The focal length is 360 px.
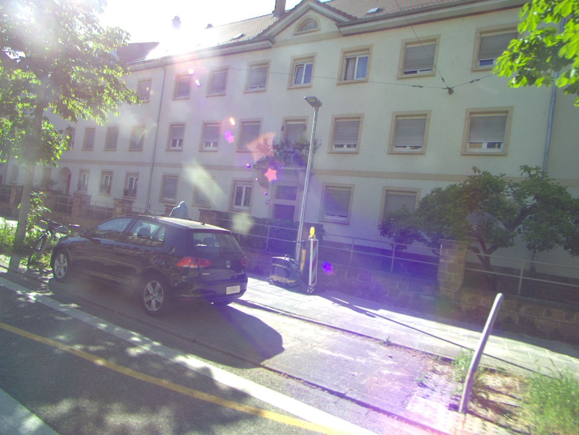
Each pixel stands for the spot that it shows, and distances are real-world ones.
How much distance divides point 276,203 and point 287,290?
915 cm

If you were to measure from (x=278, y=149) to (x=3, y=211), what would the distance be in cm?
1499

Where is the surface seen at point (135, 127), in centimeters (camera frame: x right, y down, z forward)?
(-1004, -563, 2326)

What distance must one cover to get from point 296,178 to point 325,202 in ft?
5.98

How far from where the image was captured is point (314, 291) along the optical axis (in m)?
8.32

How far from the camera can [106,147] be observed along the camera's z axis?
24743 millimetres

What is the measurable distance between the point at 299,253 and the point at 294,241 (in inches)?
68.8

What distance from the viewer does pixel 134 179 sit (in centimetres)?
2316

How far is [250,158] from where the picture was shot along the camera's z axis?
18340 millimetres

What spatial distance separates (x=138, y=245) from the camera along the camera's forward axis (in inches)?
223

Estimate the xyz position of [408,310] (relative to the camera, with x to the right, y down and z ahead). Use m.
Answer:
(2.65, 1.98, 7.94)

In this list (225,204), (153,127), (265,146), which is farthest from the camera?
(153,127)

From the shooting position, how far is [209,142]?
20.1 m

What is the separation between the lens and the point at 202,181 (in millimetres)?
20068

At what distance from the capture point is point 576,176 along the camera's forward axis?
462 inches

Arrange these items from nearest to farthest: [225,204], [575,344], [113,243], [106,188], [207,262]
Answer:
1. [207,262]
2. [113,243]
3. [575,344]
4. [225,204]
5. [106,188]

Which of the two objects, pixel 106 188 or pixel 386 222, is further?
pixel 106 188

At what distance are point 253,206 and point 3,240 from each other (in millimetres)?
10786

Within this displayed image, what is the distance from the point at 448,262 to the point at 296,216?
943 centimetres

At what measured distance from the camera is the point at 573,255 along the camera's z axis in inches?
379

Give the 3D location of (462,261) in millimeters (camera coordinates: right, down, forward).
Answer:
(3707, 904, 7715)

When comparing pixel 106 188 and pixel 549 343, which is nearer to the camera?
pixel 549 343

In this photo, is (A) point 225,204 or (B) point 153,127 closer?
(A) point 225,204
